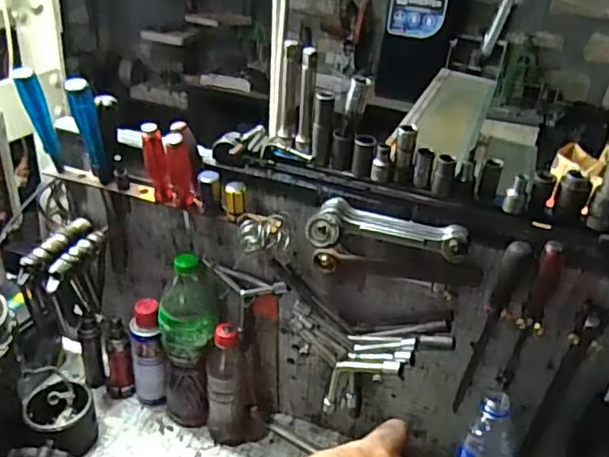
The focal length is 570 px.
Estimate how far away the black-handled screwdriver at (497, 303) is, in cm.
63.8
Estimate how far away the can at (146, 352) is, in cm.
82.5
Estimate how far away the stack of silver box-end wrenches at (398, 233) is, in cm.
60.5
